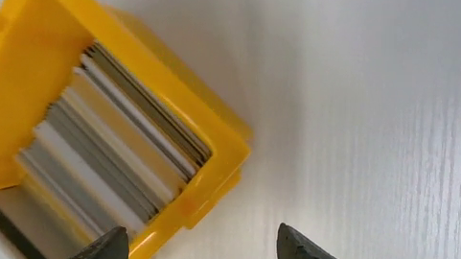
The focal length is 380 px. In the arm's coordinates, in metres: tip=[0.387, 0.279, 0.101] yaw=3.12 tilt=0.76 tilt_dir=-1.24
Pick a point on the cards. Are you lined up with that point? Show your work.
Cards: pixel (112, 154)
Spot straight below the gripper: (247, 195)
Gap right in the image ≈ -0.068 m
Gap up in the image ≈ 0.026 m
Image right, in the arm's axes = (cos(yaw), sin(yaw)) = (cos(3.12), sin(3.12)) = (-1.000, 0.022)
Image up, in the arm's axes = (-sin(yaw), cos(yaw)) = (-0.022, -1.000)
Move = gap right * image right + gap up * image up = -0.068 * (-1.000, 0.022) + 0.026 * (-0.022, -1.000) = (0.067, -0.027) m
Target = tip + move = (0.387, 0.279) + (0.067, -0.027) = (0.454, 0.252) m
Length of the move = sqrt(0.067^2 + (-0.027)^2) = 0.072 m
Lined up (within 0.02 m)? 0.072 >= 0.02, so no
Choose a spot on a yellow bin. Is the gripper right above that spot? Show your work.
Yellow bin: pixel (12, 83)
Spot straight below the gripper: (247, 195)
Gap right in the image ≈ -0.106 m
Gap up in the image ≈ 0.062 m
Image right, in the arm's axes = (cos(yaw), sin(yaw)) = (cos(3.12), sin(3.12)) = (-1.000, 0.022)
Image up, in the arm's axes = (-sin(yaw), cos(yaw)) = (-0.022, -1.000)
Move = gap right * image right + gap up * image up = -0.106 * (-1.000, 0.022) + 0.062 * (-0.022, -1.000) = (0.105, -0.064) m
Target = tip + move = (0.387, 0.279) + (0.105, -0.064) = (0.492, 0.215) m
Length of the move = sqrt(0.105^2 + (-0.064)^2) = 0.123 m
Lined up (within 0.02 m)? 0.123 >= 0.02, so no
